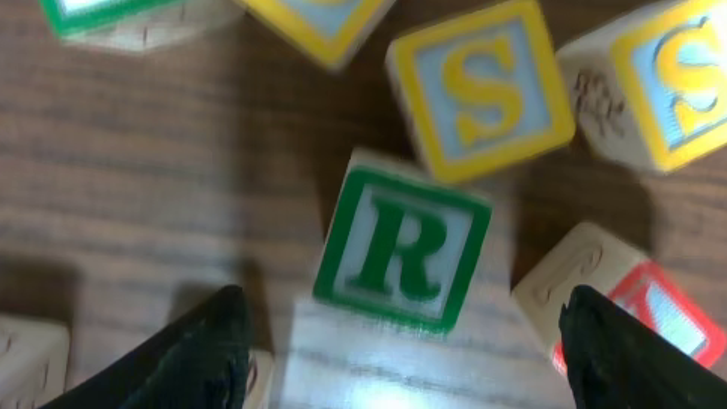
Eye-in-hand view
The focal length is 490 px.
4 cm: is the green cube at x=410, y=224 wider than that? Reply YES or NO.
NO.
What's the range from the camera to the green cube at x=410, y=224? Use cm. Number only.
9.6
